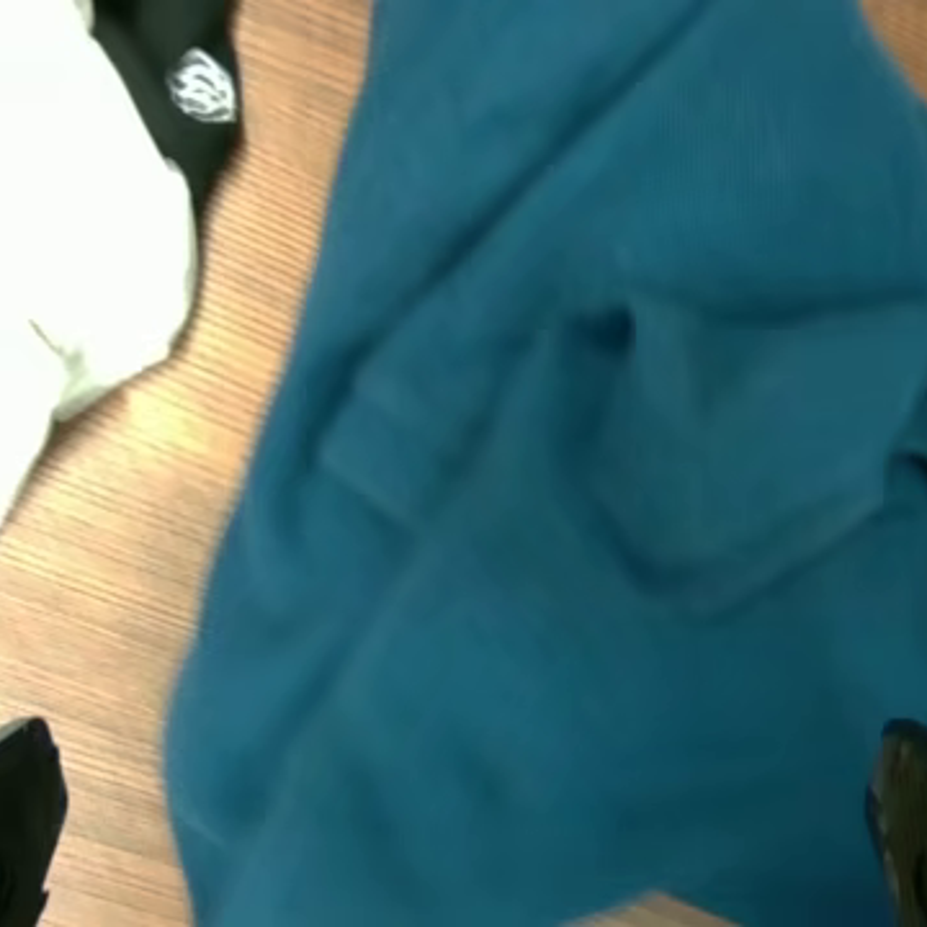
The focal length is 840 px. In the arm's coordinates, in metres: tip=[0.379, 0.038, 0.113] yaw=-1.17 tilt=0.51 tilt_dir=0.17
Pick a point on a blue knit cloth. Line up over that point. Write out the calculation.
Blue knit cloth: at (776, 454)
Where the gripper would land: (410, 619)
Offset right in the image ~ 0.087 m
Offset up in the image ~ 0.041 m
Image right, in the arm's axes = (cos(yaw), sin(yaw)) = (cos(-1.17), sin(-1.17)) = (0.390, -0.921)
Image up, in the arm's axes = (-sin(yaw), cos(yaw)) = (0.921, 0.390)
Move = offset right * image right + offset up * image up = 0.087 * (0.390, -0.921) + 0.041 * (0.921, 0.390) = (0.072, -0.064) m
Goal = tip + move = (0.379, 0.038) + (0.072, -0.064) = (0.451, -0.026) m
Distance to move = sqrt(0.072**2 + (-0.064)**2) = 0.096 m
Lined up to begin with (within 0.02 m)? 0.096 >= 0.02, so no
